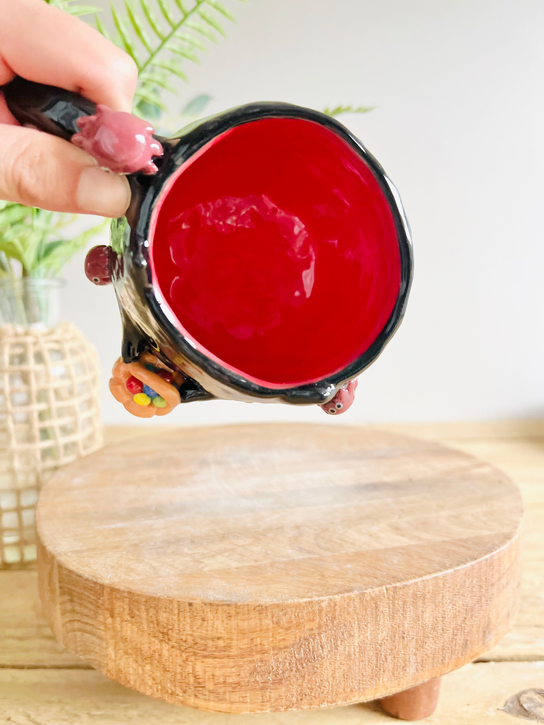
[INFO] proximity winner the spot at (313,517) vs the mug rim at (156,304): mug rim at (156,304)
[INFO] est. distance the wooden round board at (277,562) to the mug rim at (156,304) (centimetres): 12.7
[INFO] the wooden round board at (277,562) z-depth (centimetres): 37.2
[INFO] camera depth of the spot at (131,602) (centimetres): 34.6
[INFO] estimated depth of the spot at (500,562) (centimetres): 37.7
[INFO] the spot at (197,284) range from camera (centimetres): 37.2
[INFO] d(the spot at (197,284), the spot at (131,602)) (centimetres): 12.1
